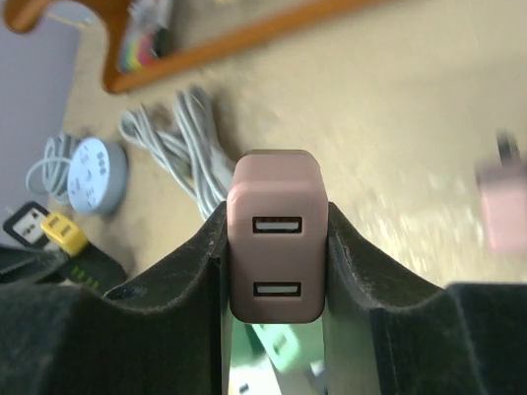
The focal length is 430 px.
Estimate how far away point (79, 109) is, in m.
0.78
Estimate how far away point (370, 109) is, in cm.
32.0
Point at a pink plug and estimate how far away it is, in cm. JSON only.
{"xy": [276, 238], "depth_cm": 10.8}
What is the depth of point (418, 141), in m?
0.29
